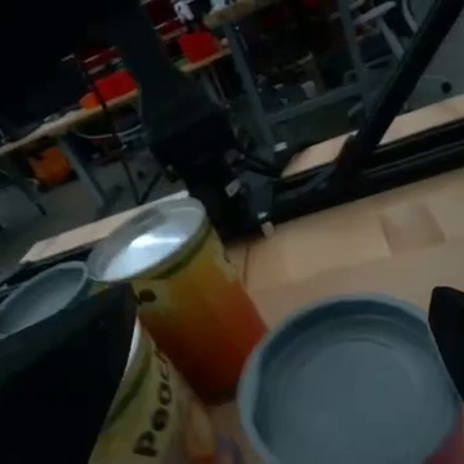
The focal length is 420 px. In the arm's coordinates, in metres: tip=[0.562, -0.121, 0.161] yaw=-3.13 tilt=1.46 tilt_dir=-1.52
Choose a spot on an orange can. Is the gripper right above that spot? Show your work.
Orange can: pixel (182, 290)
Spot straight below the gripper: (340, 424)
Offset right in the image ≈ -0.057 m
Offset up in the image ≈ 0.073 m
Image right, in the arm's axes = (cos(yaw), sin(yaw)) = (cos(-3.13), sin(-3.13)) = (-1.000, -0.012)
Image up, in the arm's axes = (-sin(yaw), cos(yaw)) = (0.012, -1.000)
Move = offset right × image right + offset up × image up = -0.057 × (-1.000, -0.012) + 0.073 × (0.012, -1.000) = (0.058, -0.072) m
New position = tip + move = (0.562, -0.121) + (0.058, -0.072) = (0.620, -0.193) m
Length of the move = √(0.058² + (-0.072)²) = 0.092 m
Lined up (within 0.02 m)? 0.092 ≥ 0.02, so no
